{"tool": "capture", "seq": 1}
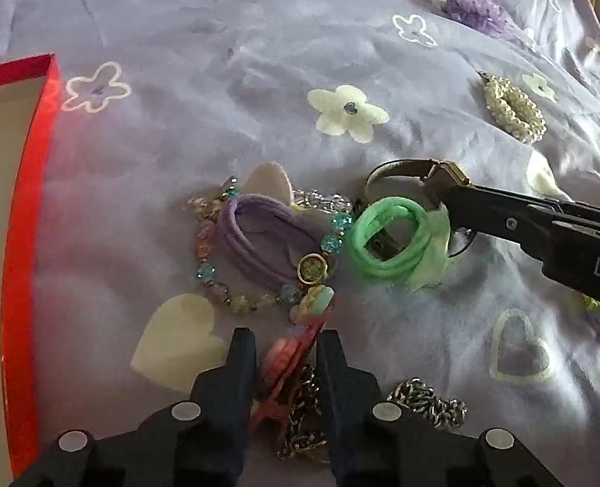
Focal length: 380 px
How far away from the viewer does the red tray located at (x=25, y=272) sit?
Roughly 4.5 in from the viewpoint.
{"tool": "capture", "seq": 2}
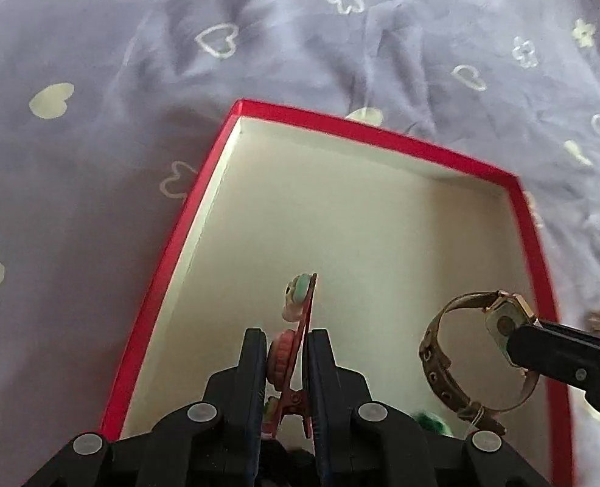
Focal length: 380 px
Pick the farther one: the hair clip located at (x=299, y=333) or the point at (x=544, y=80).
Probably the point at (x=544, y=80).
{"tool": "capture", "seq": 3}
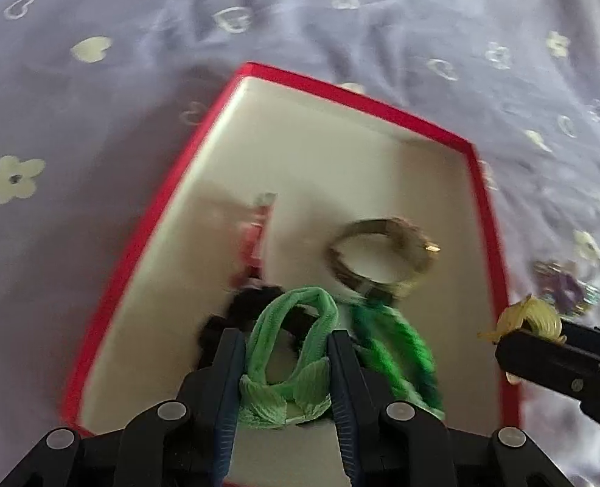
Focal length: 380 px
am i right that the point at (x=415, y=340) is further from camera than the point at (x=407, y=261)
No.
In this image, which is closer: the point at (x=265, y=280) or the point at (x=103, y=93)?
The point at (x=265, y=280), it seems.
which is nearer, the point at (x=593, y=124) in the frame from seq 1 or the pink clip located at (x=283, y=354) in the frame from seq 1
The pink clip located at (x=283, y=354) in the frame from seq 1 is closest.
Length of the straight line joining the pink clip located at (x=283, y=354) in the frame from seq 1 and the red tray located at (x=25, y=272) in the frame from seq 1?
About 4.0 in, straight-line.
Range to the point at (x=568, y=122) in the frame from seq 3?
I'd say 17.6 in.
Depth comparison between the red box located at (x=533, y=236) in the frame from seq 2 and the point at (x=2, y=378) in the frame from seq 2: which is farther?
The red box located at (x=533, y=236) in the frame from seq 2 is the more distant one.
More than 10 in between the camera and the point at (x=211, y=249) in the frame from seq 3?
No.
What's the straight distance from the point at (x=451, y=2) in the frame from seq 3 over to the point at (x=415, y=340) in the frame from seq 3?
Around 17.7 in, point to point.
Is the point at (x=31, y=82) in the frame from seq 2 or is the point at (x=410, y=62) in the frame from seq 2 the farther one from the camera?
The point at (x=410, y=62) in the frame from seq 2 is deeper.
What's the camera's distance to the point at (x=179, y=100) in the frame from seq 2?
9.7 in.
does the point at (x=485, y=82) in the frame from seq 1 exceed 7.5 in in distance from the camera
Yes.
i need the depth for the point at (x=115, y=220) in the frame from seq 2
Depth: 7.3 in.
